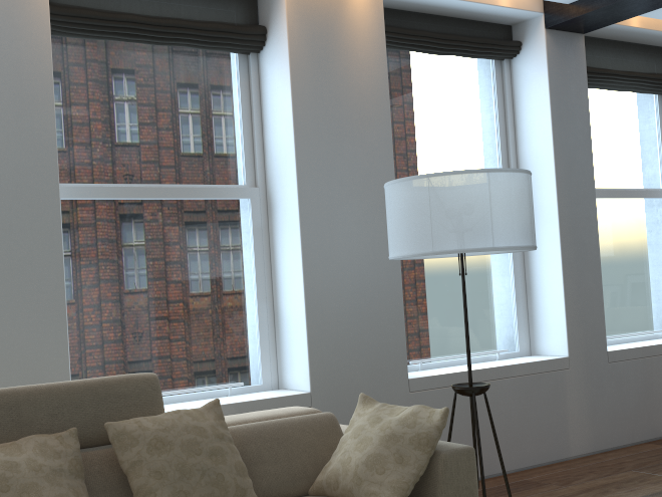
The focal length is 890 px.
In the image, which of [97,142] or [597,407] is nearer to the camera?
[97,142]

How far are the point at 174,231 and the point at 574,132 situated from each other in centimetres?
299

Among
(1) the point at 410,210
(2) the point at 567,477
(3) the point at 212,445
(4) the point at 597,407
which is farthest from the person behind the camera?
(4) the point at 597,407

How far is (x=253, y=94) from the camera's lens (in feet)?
17.0

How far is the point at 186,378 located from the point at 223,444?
1.42 meters

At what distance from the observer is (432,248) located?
4052mm

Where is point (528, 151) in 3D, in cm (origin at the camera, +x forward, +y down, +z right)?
(632, -67, 136)

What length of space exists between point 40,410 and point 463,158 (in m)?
3.73

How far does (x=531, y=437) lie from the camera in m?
5.82

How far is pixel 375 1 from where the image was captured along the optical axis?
532 centimetres

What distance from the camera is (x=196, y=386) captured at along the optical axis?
15.8 feet

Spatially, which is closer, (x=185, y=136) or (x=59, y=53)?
(x=59, y=53)

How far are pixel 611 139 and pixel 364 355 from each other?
125 inches

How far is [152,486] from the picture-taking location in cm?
319

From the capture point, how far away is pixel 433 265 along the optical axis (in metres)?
5.89

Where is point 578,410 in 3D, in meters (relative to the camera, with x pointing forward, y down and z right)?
(6.09, 1.09, 1.65)

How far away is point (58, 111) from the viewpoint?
4527mm

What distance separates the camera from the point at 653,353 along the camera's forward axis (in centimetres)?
660

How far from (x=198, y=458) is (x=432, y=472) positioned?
91 centimetres

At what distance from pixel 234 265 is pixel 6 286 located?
142 cm

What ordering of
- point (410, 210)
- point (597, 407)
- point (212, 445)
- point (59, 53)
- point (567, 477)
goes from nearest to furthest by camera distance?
1. point (212, 445)
2. point (410, 210)
3. point (59, 53)
4. point (567, 477)
5. point (597, 407)

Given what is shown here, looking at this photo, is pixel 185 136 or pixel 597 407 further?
pixel 597 407

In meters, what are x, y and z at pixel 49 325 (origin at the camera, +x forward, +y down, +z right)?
(4.05, 0.36, -1.31)
